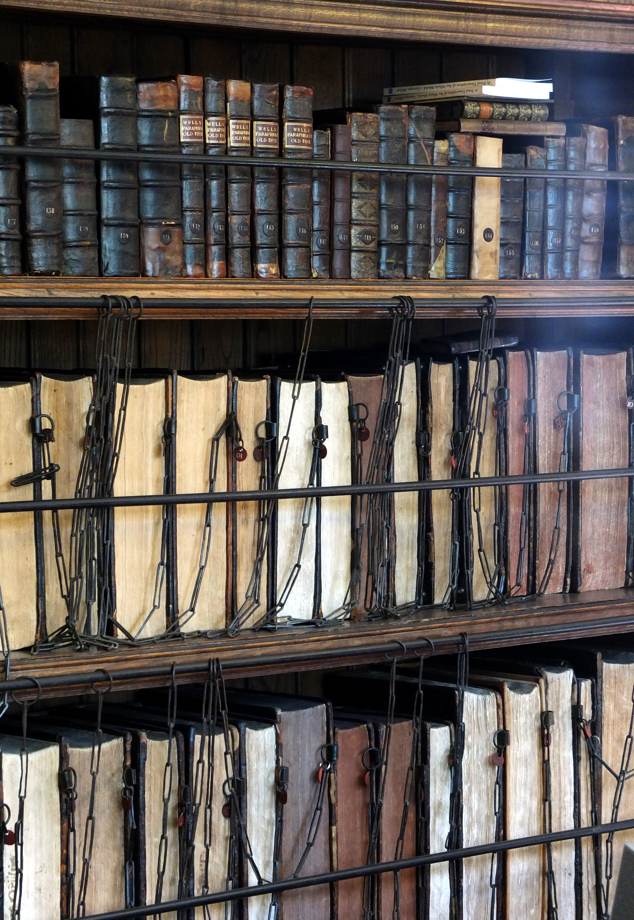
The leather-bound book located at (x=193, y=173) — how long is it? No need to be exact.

about 0.2 m

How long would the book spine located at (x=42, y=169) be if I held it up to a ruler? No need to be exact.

about 0.2 m

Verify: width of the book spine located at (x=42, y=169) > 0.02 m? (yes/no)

yes

